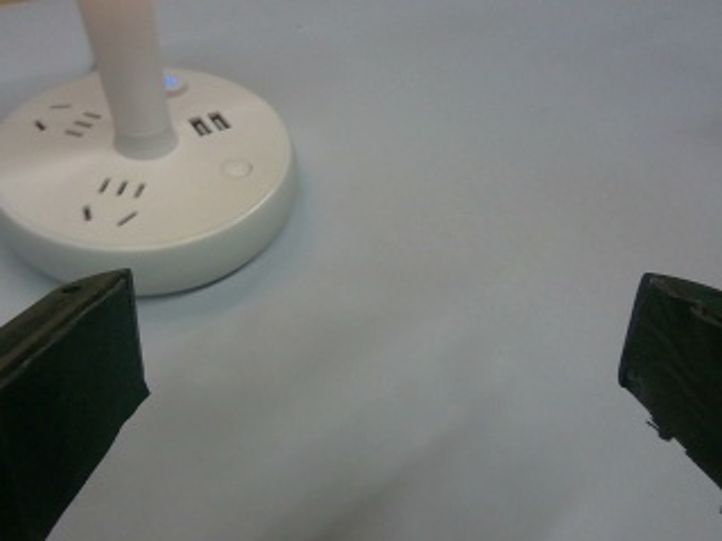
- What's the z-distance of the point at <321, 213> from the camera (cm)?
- 22.2 cm
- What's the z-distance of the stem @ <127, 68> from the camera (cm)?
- 15.7 cm
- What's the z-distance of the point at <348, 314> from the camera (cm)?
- 19.0 cm
